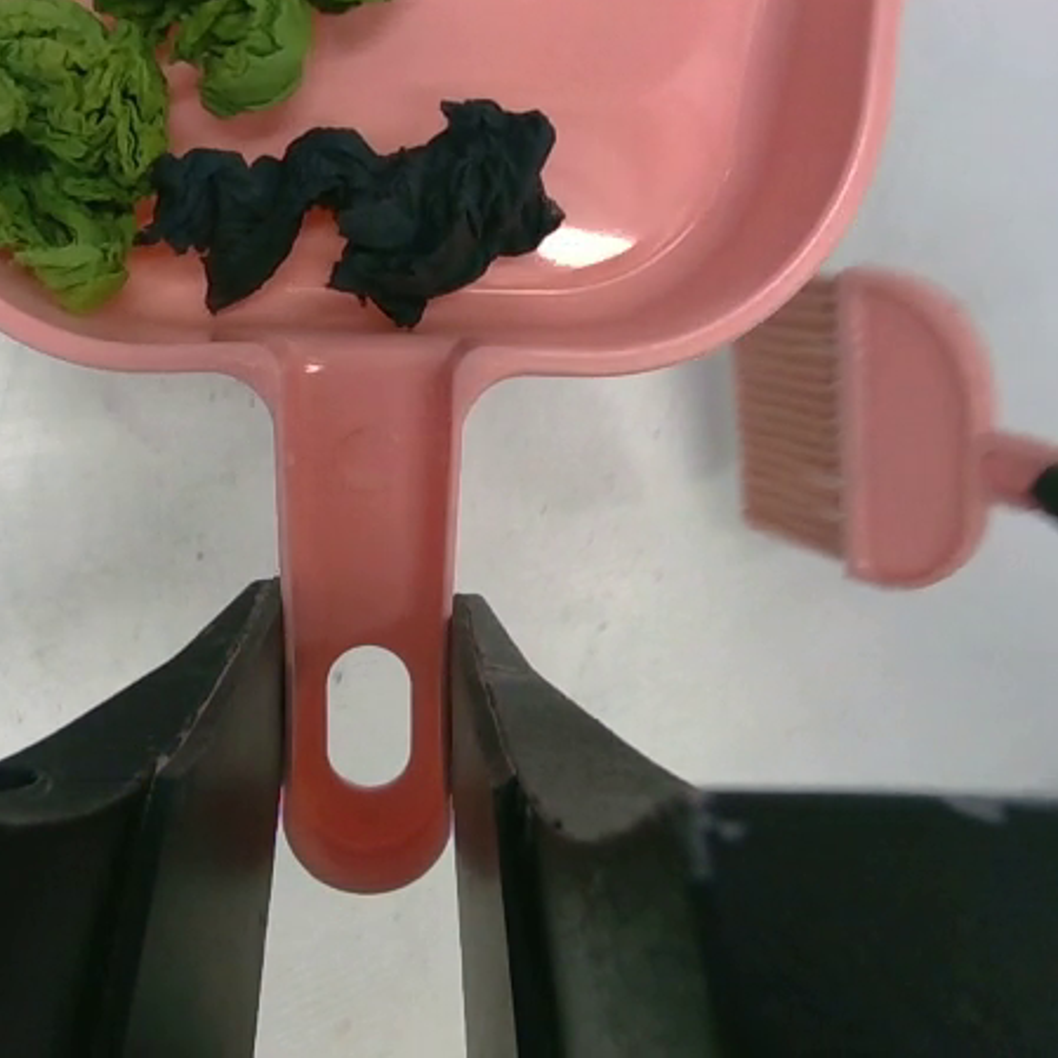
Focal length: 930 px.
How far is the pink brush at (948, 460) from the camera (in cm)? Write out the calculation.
Real size ≈ 9.0 cm
Edges: (941, 577), (959, 311)
Apparent size = √((959 − 941)² + (577 − 311)²) = 267 px
Distance = focal length × real size / apparent size = 930 × 9.0 / 267 = 31.3 cm
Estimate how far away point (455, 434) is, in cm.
12.8
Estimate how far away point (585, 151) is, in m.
0.147
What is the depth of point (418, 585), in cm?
13.3
